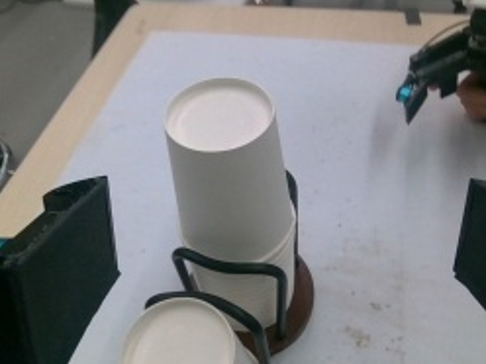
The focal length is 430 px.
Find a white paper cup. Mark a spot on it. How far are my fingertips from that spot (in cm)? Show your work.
Where the fingertips would meet: at (283, 223), depth ≈ 11.4 cm
White paper cup: at (222, 132), depth ≈ 20.7 cm
Ahead = object depth − fingertip depth = 20.7 − 11.4 = 9.3 cm
Right of the fingertips ≈ -2.2 cm
Down from the fingertips ≈ -3.8 cm
Distance = √(ahead² + right² + down²) = √(9.3² + (-2.2)² + (-3.8)²) = 10.3 cm
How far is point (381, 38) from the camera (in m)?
0.596
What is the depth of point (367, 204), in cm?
41.6
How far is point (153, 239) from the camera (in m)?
0.408
